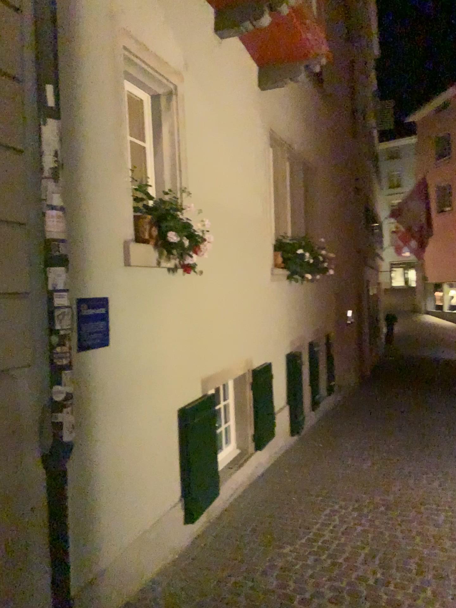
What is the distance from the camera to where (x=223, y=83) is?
4.53 metres

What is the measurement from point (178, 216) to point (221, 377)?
1744 millimetres

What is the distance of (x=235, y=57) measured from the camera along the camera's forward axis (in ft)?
15.8

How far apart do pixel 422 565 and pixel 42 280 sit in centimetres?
296

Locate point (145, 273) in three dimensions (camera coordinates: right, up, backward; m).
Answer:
(-0.51, 0.15, -3.17)

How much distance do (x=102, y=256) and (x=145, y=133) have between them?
39.7 inches

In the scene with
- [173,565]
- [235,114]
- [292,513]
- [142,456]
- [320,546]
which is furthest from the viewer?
[235,114]

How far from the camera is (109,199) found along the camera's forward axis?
2.87 metres

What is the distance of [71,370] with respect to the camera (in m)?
2.44

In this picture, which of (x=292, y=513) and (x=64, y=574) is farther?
(x=292, y=513)

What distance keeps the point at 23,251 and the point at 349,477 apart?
390 cm

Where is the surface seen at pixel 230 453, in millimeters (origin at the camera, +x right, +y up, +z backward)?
(32, -1473, -4789)

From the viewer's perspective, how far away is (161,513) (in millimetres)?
3314

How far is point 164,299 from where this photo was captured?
11.2ft

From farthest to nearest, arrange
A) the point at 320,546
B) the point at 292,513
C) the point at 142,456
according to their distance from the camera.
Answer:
the point at 292,513
the point at 320,546
the point at 142,456

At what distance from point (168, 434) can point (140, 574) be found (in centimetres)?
84

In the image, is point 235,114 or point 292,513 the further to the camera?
point 235,114

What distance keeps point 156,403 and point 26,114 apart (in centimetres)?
189

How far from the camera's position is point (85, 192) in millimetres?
2680

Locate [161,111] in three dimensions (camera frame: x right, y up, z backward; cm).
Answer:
(-46, 131, -358)

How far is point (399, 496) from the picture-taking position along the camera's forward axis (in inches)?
175

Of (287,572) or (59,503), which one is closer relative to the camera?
(59,503)

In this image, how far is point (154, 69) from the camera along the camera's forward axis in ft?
11.2
